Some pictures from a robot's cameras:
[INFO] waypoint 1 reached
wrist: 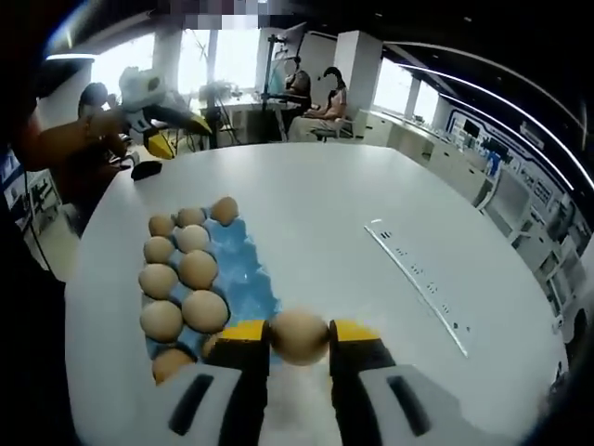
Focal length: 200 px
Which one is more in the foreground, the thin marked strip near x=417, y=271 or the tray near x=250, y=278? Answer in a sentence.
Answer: The nearer one is the tray.
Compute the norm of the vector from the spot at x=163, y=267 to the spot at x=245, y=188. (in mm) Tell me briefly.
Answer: Best guess: 247 mm.
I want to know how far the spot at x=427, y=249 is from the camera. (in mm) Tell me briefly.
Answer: Roughly 314 mm.
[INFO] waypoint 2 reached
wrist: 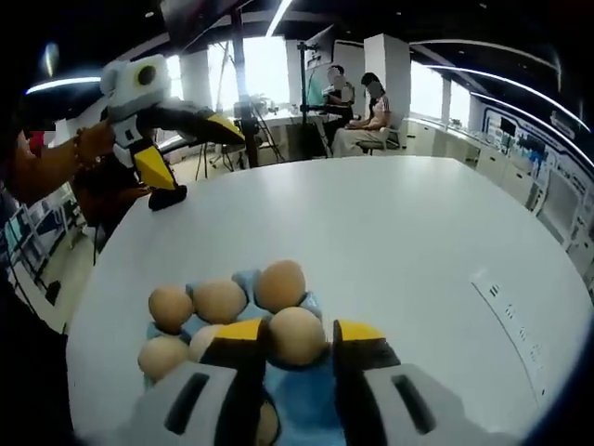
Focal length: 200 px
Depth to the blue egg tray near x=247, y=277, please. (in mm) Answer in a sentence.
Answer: It's roughly 164 mm from the lens.
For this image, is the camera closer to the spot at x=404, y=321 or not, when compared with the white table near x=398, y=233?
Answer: yes
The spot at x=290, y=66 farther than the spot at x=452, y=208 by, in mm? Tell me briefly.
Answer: 2801 mm behind.
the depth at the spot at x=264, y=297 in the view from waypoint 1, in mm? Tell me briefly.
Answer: About 190 mm.
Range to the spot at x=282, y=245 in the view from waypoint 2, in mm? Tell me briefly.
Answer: Close to 244 mm.
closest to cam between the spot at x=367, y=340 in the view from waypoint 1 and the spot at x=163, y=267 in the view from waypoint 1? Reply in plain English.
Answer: The spot at x=367, y=340 in the view from waypoint 1, it seems.
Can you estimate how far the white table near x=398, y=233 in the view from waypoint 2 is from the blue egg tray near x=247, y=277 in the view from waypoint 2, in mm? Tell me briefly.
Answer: About 209 mm apart.
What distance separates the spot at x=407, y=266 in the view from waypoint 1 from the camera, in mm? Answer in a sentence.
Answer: The depth is 277 mm.
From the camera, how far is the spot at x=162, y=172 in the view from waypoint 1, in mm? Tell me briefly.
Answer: Roughly 409 mm.
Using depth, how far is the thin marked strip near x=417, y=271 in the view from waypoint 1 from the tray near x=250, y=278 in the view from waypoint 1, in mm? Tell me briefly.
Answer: Around 254 mm, point to point.
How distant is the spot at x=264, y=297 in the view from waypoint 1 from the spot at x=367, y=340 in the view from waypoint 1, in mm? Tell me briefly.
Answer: Roughly 133 mm in a straight line.
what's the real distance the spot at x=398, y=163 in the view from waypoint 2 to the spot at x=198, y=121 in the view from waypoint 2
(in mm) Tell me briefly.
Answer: About 530 mm, straight-line.
